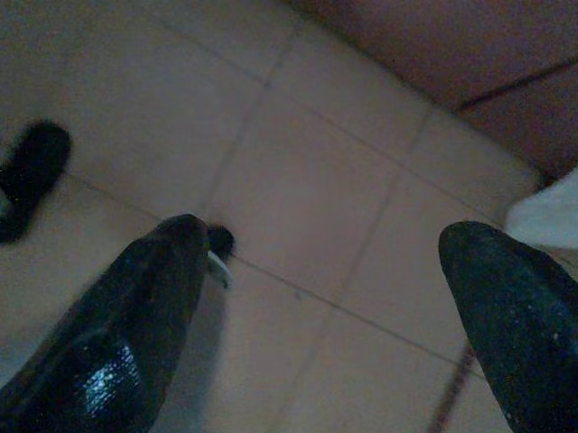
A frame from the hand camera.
Prompt: distance camera the point at (129, 285)
Reply in plain English.
Response: Its depth is about 6.4 cm.

Prompt: What depth does the camera see the point at (129, 296) at? Reply in plain English.
Response: I'd estimate 6.2 cm.

Prompt: the depth at the point at (54, 222)? Reply in plain English.
Response: Close to 56.5 cm.

Prompt: the point at (179, 338) further from lens than the point at (340, 114)
Answer yes or no.
Response: No

Prompt: For this image, determine the depth of the point at (265, 48). Reply in plain English.
Response: About 62.7 cm from the camera.

Prompt: Where along the depth axis is the point at (295, 378), counting from the camera? Reply in plain English.
Response: 64.3 cm or so.

Prompt: what's the real distance the point at (340, 114) to the point at (265, 48)
Reply in plain English.
Response: My estimate is 17.4 cm.

